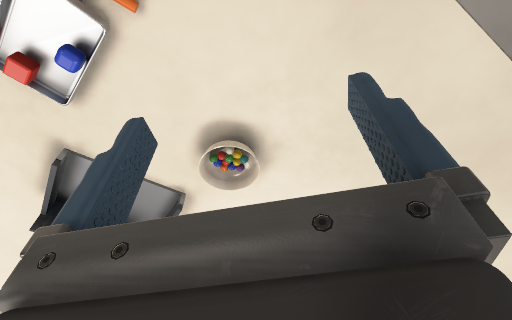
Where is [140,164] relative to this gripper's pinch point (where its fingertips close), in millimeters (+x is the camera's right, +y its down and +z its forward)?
(-53, 29, -12)

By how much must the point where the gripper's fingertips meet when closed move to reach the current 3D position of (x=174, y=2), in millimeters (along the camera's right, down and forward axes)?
(-108, -195, 235)

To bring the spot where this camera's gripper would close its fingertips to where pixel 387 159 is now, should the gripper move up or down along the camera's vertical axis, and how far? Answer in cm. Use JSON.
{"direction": "down", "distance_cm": 2.6}

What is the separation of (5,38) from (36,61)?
1.75 inches

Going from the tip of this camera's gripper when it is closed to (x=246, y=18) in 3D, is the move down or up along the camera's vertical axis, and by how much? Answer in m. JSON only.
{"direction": "up", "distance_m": 0.180}

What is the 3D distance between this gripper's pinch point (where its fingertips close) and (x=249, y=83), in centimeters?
33.4

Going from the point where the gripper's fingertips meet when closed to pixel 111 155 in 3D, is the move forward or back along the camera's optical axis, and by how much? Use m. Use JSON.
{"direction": "back", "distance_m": 0.025}

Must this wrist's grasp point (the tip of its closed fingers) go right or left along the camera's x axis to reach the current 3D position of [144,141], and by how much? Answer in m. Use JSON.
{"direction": "left", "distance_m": 0.054}

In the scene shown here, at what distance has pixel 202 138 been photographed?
54.4cm

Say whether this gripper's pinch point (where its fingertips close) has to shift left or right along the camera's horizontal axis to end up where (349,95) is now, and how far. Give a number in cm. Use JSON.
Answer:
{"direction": "right", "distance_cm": 5.4}

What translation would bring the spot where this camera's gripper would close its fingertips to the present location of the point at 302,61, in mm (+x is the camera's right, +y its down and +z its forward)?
(81, -133, 294)

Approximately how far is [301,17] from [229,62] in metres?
0.128

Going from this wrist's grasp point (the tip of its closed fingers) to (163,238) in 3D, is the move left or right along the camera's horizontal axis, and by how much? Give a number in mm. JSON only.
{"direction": "left", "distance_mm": 17}

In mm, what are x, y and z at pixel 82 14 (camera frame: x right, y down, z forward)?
(-247, -207, 392)

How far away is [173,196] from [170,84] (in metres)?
0.280

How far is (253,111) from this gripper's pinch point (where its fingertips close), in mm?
359

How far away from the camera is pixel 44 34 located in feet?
1.339

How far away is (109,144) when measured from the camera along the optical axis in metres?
0.549

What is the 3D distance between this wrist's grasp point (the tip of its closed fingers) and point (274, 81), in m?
0.335

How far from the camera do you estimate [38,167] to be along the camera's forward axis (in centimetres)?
58.5
